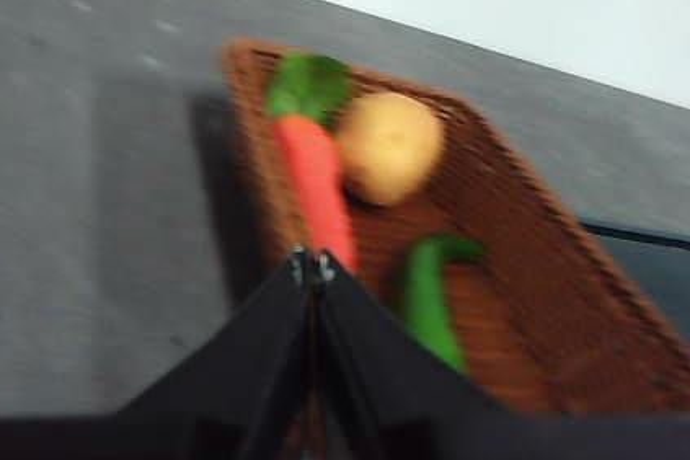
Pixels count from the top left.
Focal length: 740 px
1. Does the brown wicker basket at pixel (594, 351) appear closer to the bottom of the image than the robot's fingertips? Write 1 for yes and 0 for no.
1
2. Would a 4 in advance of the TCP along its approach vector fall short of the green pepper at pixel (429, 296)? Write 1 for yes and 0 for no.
1
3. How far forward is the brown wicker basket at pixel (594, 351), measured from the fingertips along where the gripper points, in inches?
7.2
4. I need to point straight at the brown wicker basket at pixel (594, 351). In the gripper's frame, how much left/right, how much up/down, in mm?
right 136, down 156
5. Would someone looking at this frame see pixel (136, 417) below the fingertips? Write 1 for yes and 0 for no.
1
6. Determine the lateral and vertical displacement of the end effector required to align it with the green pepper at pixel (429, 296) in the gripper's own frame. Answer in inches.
right 2.1, down 4.5
